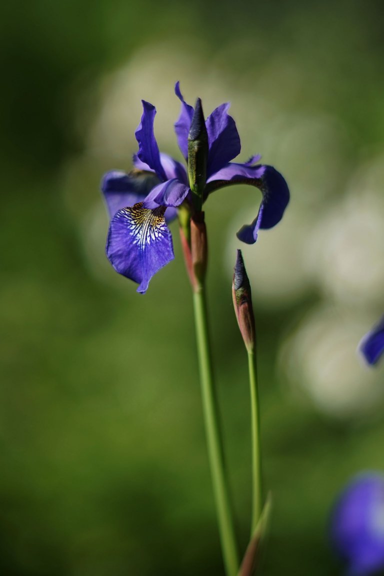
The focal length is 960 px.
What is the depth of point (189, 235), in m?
0.45
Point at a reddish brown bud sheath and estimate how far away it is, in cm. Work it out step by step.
Location: (243, 303)
Edges: (238, 250), (249, 351)
Span in pixels = sqrt((249 - 238)^2 + (351 - 250)^2) = 102 px
Physical span ≈ 4.4 cm
Depth = focal length * physical span / span in pixels = 960 * 4.4 / 102 = 41.4 cm
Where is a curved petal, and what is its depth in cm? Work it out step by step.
Location: (139, 243)
Edges: (140, 202), (141, 292)
Span in pixels = sqrt((141 - 140)^2 + (292 - 202)^2) = 90 px
Physical span ≈ 3.9 cm
Depth = focal length * physical span / span in pixels = 960 * 3.9 / 90 = 41.6 cm
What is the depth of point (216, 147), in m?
0.45
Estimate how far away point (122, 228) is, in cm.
42.3
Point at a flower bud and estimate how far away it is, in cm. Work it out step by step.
Location: (197, 154)
Edges: (197, 209), (198, 98)
Span in pixels = sqrt((198 - 197)^2 + (209 - 98)^2) = 111 px
Physical span ≈ 4.8 cm
Depth = focal length * physical span / span in pixels = 960 * 4.8 / 111 = 41.5 cm
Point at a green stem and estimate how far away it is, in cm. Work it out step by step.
Location: (255, 442)
Edges: (251, 350), (251, 535)
Span in pixels = 535 - 350 = 185 px
Physical span ≈ 7.9 cm
Depth = focal length * physical span / span in pixels = 960 * 7.9 / 185 = 41.0 cm
